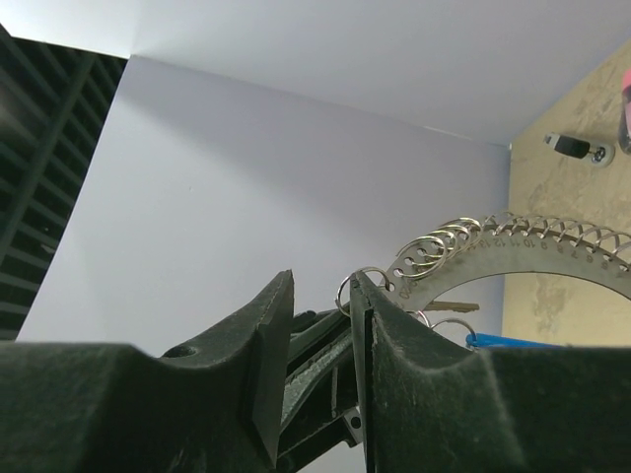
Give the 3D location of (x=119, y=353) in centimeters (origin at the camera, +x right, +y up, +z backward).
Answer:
(-1.8, -1.0, -3.4)

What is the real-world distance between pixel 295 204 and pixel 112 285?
0.399 metres

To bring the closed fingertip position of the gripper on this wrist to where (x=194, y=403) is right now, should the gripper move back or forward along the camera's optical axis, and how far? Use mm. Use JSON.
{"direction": "back", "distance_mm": 101}

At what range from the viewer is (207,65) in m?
0.869

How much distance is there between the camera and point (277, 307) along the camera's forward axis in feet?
0.356

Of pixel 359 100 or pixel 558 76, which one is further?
pixel 359 100

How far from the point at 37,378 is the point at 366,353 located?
72 millimetres

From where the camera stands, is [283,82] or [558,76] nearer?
[558,76]

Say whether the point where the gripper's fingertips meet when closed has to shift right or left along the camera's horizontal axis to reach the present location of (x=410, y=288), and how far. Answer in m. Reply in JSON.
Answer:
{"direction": "right", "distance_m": 0.041}

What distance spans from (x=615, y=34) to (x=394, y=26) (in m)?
0.353

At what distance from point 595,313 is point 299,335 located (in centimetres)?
56.9

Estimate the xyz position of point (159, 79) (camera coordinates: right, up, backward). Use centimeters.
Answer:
(-36.9, 36.9, -87.0)

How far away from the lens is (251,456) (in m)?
0.080

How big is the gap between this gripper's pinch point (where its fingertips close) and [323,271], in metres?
0.667

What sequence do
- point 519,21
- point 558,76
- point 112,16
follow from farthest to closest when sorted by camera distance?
1. point 112,16
2. point 558,76
3. point 519,21

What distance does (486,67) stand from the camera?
2.390 ft

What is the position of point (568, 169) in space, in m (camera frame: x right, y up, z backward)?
(0.441, 0.129, -0.685)

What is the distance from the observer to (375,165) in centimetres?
89.5

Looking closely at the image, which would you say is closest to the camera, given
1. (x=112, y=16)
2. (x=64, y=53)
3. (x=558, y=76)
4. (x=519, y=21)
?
(x=519, y=21)

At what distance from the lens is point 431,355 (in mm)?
74

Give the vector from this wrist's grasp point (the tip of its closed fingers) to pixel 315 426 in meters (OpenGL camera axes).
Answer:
(-0.002, -0.077, -0.045)

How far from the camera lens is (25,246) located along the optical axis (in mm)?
2290

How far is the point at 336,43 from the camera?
0.742 m

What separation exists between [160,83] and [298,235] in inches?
18.45

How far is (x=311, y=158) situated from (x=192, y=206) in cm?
28.0

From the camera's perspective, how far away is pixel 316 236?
833 millimetres
